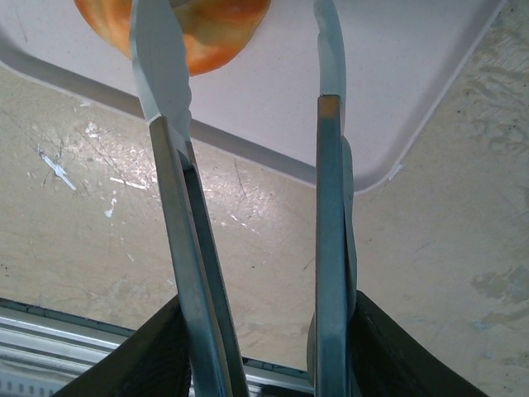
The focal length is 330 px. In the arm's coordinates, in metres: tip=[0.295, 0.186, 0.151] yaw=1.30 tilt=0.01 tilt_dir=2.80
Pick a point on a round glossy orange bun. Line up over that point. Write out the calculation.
Round glossy orange bun: pixel (217, 26)
Going straight down, the gripper lands at: (269, 149)
Error right in the image ≈ -0.025 m
Error up in the image ≈ 0.076 m
Image right, in the arm's axes = (cos(yaw), sin(yaw)) = (cos(1.30), sin(1.30)) = (0.267, 0.964)
Image up, in the arm's axes = (-sin(yaw), cos(yaw)) = (-0.964, 0.267)
Move = error right * image right + error up * image up = -0.025 * (0.267, 0.964) + 0.076 * (-0.964, 0.267) = (-0.080, -0.004) m
Goal = tip + move = (0.295, 0.186) + (-0.080, -0.004) = (0.215, 0.182) m
Distance to move = sqrt((-0.080)^2 + (-0.004)^2) = 0.080 m
Lined up before the move (within 0.02 m)? 0.080 >= 0.02, so no
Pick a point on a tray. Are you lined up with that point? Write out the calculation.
Tray: pixel (408, 47)
Going straight down, the gripper lands at: (269, 149)
Error right in the image ≈ 0.083 m
Error up in the image ≈ 0.063 m
Image right, in the arm's axes = (cos(yaw), sin(yaw)) = (cos(1.30), sin(1.30)) = (0.267, 0.964)
Image up, in the arm's axes = (-sin(yaw), cos(yaw)) = (-0.964, 0.267)
Move = error right * image right + error up * image up = 0.083 * (0.267, 0.964) + 0.063 * (-0.964, 0.267) = (-0.039, 0.097) m
Goal = tip + move = (0.295, 0.186) + (-0.039, 0.097) = (0.256, 0.283) m
Distance to move = sqrt((-0.039)^2 + 0.097^2) = 0.105 m
Lined up (within 0.02 m)? 0.105 >= 0.02, so no
